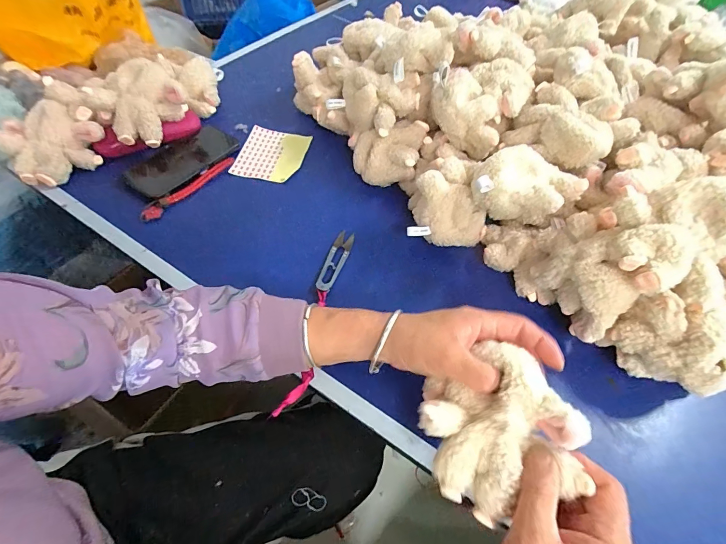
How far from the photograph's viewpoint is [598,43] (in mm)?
509

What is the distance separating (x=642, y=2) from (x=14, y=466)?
1039 mm

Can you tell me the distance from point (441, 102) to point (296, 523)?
53.1 cm

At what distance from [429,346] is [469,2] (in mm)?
1170

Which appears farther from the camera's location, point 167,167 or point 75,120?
point 167,167

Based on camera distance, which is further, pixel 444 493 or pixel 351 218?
pixel 351 218

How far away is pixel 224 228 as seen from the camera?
47.8 cm

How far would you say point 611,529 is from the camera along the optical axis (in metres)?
0.215

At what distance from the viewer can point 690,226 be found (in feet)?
1.024

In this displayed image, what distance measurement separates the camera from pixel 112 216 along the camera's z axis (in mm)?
468

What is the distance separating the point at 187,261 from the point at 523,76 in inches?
19.20

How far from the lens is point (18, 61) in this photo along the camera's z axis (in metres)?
0.591

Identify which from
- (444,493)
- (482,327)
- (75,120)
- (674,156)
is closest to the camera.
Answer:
(444,493)

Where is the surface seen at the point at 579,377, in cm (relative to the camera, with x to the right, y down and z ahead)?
(23.9, 11.7, 38.7)

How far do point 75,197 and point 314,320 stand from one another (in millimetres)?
401

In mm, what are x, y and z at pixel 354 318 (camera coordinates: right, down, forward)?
(-8, 43, 327)

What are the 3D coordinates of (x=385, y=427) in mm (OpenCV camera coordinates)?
(22, 152, 343)

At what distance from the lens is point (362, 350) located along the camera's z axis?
1.059ft

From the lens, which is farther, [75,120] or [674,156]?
[75,120]

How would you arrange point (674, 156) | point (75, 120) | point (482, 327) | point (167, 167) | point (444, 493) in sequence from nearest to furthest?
point (444, 493), point (482, 327), point (674, 156), point (75, 120), point (167, 167)

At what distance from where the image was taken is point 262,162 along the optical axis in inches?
21.60

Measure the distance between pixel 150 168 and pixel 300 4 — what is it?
0.726 m

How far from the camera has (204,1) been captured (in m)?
1.349
